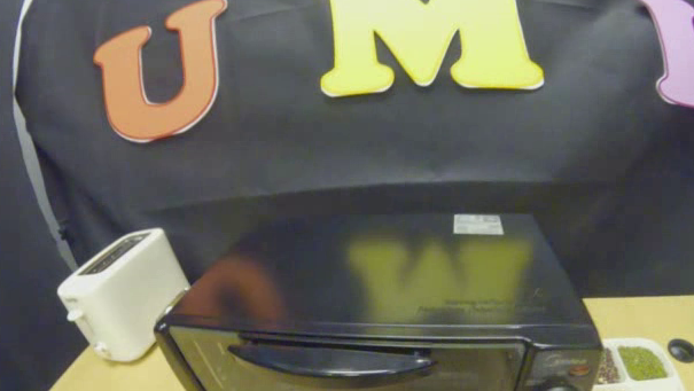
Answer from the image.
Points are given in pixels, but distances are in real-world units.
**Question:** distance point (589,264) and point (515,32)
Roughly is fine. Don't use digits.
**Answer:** four hundred ninety-three millimetres

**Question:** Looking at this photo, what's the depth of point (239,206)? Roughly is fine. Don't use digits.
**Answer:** six hundred sixty-three millimetres

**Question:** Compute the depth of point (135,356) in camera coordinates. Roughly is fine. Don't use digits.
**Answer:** four hundred seventy-one millimetres

